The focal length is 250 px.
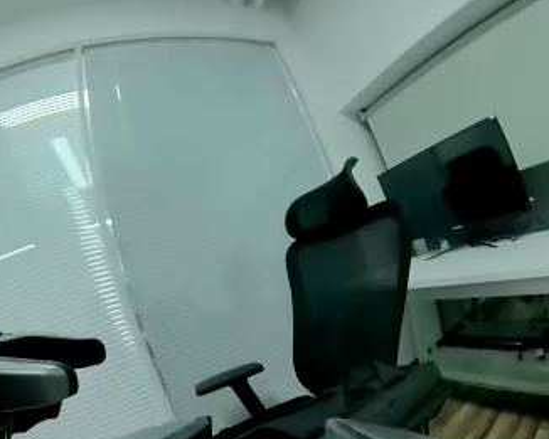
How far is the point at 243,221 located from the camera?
1.206 m

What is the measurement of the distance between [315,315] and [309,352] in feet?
0.449

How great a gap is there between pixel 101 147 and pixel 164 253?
57.9 cm

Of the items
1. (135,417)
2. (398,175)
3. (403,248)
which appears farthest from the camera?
(398,175)

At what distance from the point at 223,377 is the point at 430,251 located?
4.141 feet

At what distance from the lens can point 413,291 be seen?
30.32 inches

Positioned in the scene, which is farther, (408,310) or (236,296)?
(408,310)

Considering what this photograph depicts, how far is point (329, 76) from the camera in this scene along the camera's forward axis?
5.925 feet

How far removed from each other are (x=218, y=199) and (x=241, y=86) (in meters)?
0.771

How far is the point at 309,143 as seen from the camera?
1.574 meters

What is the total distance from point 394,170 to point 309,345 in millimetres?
984

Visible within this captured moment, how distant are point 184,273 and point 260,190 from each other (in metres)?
0.556

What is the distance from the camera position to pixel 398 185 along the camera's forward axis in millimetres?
1288

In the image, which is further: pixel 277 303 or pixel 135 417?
pixel 277 303

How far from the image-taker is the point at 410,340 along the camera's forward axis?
144.7cm

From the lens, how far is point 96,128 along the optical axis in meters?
1.062

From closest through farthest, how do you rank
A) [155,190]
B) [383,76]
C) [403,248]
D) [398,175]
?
[403,248]
[155,190]
[398,175]
[383,76]

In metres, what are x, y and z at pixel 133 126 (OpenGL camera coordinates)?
(-0.651, 0.468, -1.140)

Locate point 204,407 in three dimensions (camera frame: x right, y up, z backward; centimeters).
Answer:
(-28.9, -76.1, -83.2)

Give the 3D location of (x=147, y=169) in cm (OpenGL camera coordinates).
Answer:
(-56.0, 24.6, -109.6)

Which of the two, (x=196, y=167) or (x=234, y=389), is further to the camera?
(x=196, y=167)

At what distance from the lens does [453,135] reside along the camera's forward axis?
3.261ft

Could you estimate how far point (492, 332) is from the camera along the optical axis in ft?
4.645
